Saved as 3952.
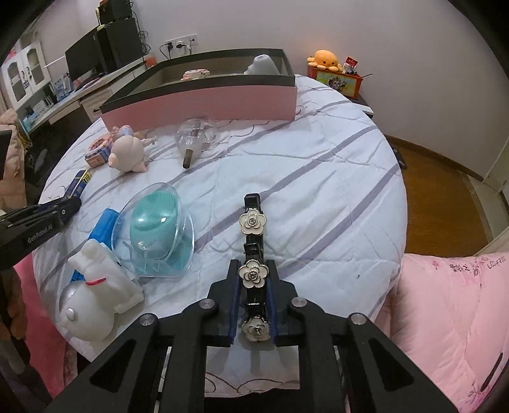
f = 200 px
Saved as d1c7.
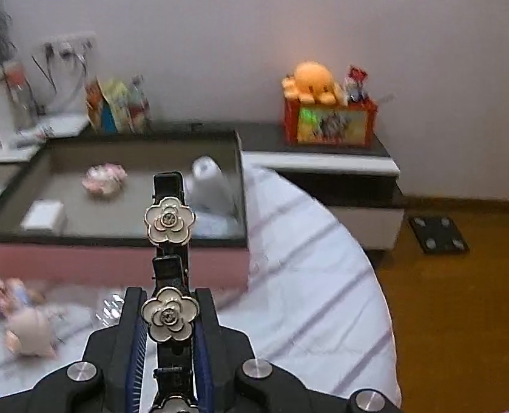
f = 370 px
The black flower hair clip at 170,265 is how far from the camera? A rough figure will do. around 11 centimeters
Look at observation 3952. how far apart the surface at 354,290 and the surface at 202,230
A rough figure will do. around 11 centimeters
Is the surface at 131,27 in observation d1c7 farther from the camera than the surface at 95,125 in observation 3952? yes
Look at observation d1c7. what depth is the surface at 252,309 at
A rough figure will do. around 32 centimeters
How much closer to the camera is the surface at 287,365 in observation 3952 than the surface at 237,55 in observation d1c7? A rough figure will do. 126 centimeters
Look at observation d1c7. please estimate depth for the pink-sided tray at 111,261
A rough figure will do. around 32 centimeters
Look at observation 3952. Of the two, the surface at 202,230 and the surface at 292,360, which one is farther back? the surface at 202,230
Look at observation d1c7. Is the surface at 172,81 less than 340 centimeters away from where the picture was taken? yes
